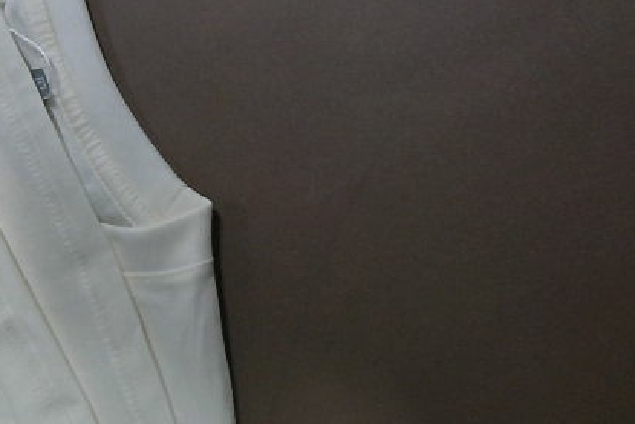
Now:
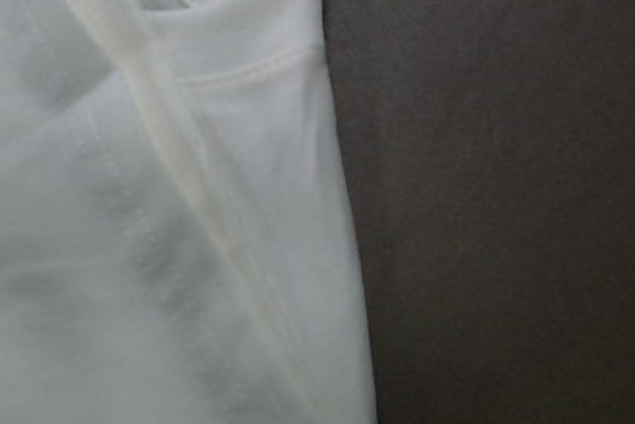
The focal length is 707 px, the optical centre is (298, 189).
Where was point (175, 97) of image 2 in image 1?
[122, 287]
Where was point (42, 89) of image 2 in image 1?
[43, 276]
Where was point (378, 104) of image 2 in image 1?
[249, 299]
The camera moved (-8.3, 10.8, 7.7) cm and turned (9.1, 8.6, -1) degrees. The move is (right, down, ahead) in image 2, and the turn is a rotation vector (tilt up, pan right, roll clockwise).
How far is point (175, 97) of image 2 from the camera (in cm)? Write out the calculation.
Same point in image 1: (122, 287)
Lens distortion: small
Without the rotation = (122, 287) rotated by (-9.1, -8.6, 1) degrees = (-8, 409)
Disparity in y = 409 − 97 = 312 px
Pixels from centre = 409 − 189 = 220 px
Depth = (focal length × move down − pixels from centre × move ahead) / disparity = (707 × 10.8 − 220 × 7.7) / 312 = (7635.6 − 1694) / 312 = 5941.6 / 312 = 19.0 cm
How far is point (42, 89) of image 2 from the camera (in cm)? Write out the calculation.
Same point in image 1: (43, 276)
Lens distortion: small
Without the rotation = (43, 276) rotated by (-9.1, -8.6, 1) degrees = (-99, 398)
Disparity in y = 398 − 89 = 309 px
Pixels from centre = 398 − 189 = 209 px
Depth = (focal length × move down − pixels from centre × move ahead) / disparity = (707 × 10.8 − 209 × 7.7) / 309 = (7635.6 − 1609.3) / 309 = 6026.3 / 309 = 19.5 cm
